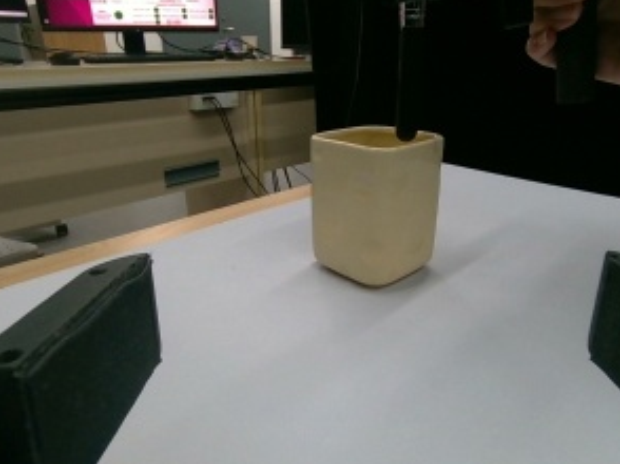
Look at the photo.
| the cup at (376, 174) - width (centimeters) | 10 |
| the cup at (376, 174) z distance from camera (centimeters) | 31 |
